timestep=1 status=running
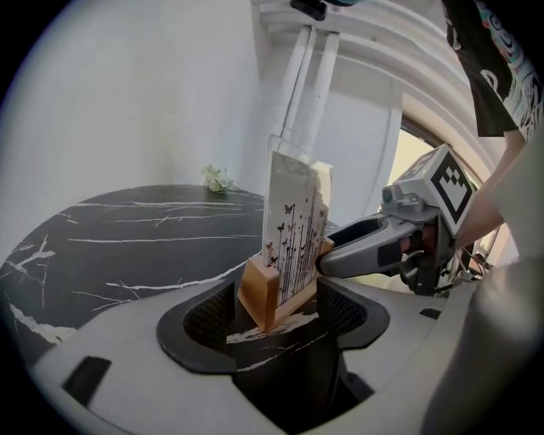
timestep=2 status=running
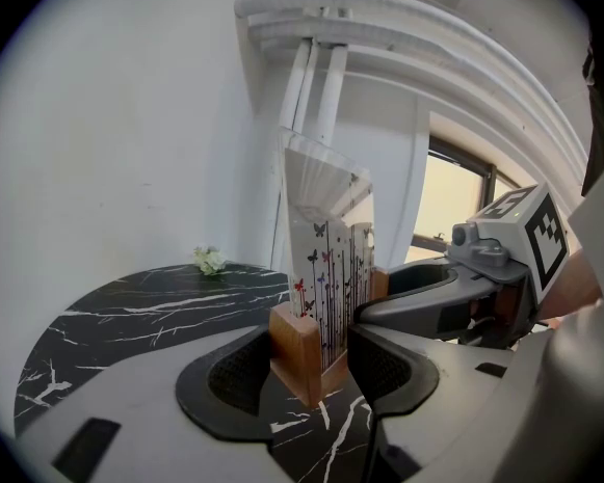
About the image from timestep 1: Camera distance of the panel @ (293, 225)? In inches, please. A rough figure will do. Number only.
4
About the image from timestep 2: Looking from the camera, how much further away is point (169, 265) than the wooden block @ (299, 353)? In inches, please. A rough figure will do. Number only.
18
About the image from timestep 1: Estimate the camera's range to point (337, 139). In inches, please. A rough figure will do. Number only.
29
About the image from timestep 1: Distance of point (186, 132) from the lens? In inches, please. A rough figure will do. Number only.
17
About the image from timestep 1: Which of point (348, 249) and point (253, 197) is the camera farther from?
point (253, 197)
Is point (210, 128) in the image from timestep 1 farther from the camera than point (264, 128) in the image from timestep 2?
no
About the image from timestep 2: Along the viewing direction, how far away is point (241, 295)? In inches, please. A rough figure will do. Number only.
16
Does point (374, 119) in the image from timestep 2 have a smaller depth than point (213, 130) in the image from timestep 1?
no
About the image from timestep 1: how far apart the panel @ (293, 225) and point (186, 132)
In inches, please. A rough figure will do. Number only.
24
